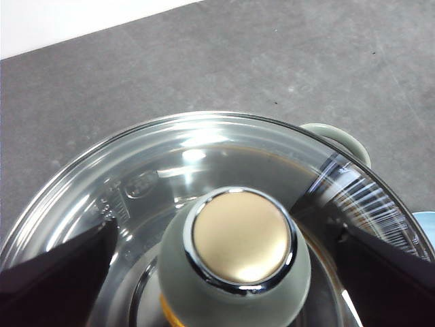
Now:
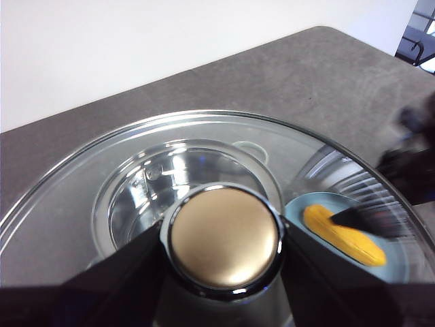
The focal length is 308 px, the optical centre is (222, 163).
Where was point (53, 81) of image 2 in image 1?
out of view
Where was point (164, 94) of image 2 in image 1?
[158, 37]
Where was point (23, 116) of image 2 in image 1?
out of view
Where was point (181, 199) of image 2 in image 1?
moved
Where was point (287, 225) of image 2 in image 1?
on the gripper
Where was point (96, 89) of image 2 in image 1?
[54, 26]
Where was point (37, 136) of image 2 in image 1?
out of view
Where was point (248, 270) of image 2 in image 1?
moved
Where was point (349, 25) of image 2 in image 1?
out of view
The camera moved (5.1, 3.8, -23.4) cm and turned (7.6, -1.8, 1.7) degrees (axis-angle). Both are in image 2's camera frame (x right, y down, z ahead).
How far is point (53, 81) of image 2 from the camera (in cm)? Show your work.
In image 1: out of view, so can't triangulate
Depth ~ 68.0 cm
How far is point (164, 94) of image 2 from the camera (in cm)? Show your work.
In image 1: (158, 37)
Lens distortion: small
Corrected for the turn = (158, 37) rotated by (-7.6, 1.8, -1.7) degrees = (168, 85)
Shift in y = 85 - 94 = -9 px, too small to triangulate
Depth ~ 77.8 cm
